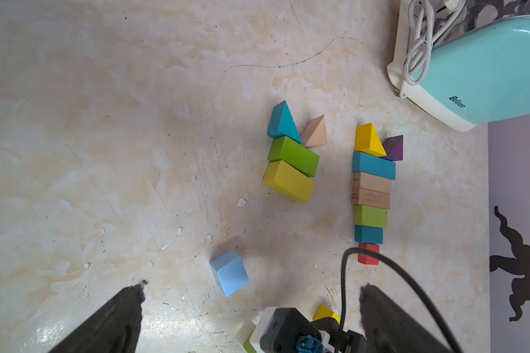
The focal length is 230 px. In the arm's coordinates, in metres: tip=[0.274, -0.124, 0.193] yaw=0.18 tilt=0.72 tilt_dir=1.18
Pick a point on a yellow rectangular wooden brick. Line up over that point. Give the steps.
Yellow rectangular wooden brick: pixel (282, 178)
Going straight down, the gripper lands at: (175, 236)
Offset right in the image ~ 0.121 m
Offset up in the image ~ 0.062 m
Image right, in the arm's axes = (cos(yaw), sin(yaw)) = (cos(0.18), sin(0.18)) = (0.984, 0.179)
Image up, in the arm's axes = (-sin(yaw), cos(yaw)) = (-0.179, 0.984)
Move = offset right * image right + offset up * image up = 0.121 * (0.984, 0.179) + 0.062 * (-0.179, 0.984) = (0.108, 0.083) m
New position = tip + move = (0.274, -0.124) + (0.108, 0.083) = (0.382, -0.041) m
Length of the move = sqrt(0.108**2 + 0.083**2) = 0.136 m
Lined up already (within 0.02 m)? 0.136 >= 0.02, so no
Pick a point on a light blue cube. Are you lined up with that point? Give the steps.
Light blue cube: pixel (229, 270)
Going straight down, the gripper lands at: (175, 236)
Offset right in the image ~ 0.052 m
Offset up in the image ~ -0.034 m
Image right, in the arm's axes = (cos(yaw), sin(yaw)) = (cos(0.18), sin(0.18)) = (0.984, 0.179)
Image up, in the arm's axes = (-sin(yaw), cos(yaw)) = (-0.179, 0.984)
Move = offset right * image right + offset up * image up = 0.052 * (0.984, 0.179) + (-0.034) * (-0.179, 0.984) = (0.057, -0.024) m
New position = tip + move = (0.274, -0.124) + (0.057, -0.024) = (0.331, -0.148) m
Length of the move = sqrt(0.057**2 + (-0.024)**2) = 0.062 m
Lined up (within 0.02 m)? 0.062 >= 0.02, so no
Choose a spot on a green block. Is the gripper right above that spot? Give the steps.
Green block: pixel (289, 152)
Going straight down, the gripper lands at: (175, 236)
Offset right in the image ~ 0.131 m
Offset up in the image ~ 0.094 m
Image right, in the arm's axes = (cos(yaw), sin(yaw)) = (cos(0.18), sin(0.18)) = (0.984, 0.179)
Image up, in the arm's axes = (-sin(yaw), cos(yaw)) = (-0.179, 0.984)
Move = offset right * image right + offset up * image up = 0.131 * (0.984, 0.179) + 0.094 * (-0.179, 0.984) = (0.112, 0.116) m
New position = tip + move = (0.274, -0.124) + (0.112, 0.116) = (0.386, -0.008) m
Length of the move = sqrt(0.112**2 + 0.116**2) = 0.161 m
Lined up (within 0.02 m)? 0.161 >= 0.02, so no
